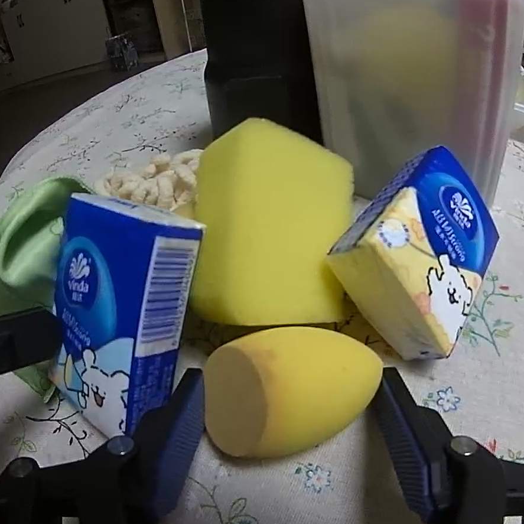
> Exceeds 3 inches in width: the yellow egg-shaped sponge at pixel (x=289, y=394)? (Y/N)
N.
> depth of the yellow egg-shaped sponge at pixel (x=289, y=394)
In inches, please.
Maybe 3.5 inches.
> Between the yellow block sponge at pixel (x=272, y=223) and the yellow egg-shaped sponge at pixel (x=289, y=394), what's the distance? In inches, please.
Just about 1.9 inches.
